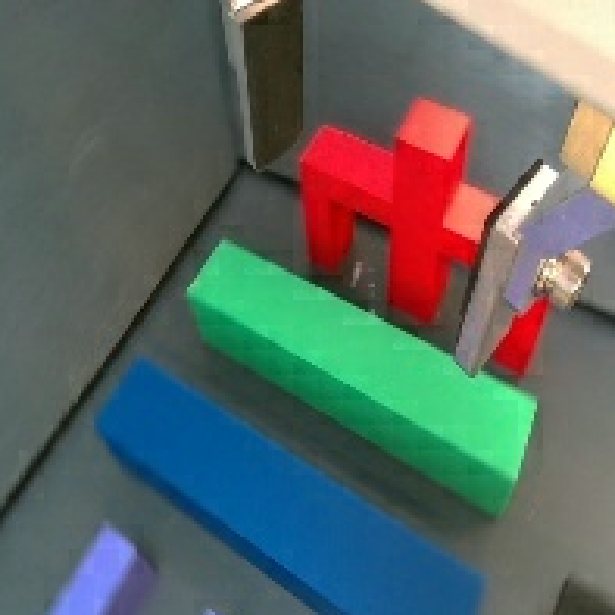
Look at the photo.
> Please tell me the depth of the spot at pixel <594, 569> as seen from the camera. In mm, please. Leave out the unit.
233
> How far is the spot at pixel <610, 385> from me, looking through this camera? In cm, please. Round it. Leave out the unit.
28
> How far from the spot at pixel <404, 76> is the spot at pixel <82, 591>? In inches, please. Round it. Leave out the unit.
12
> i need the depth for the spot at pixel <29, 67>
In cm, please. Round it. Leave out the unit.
31
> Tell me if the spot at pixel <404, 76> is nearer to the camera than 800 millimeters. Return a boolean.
true
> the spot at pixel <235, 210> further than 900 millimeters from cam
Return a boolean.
false
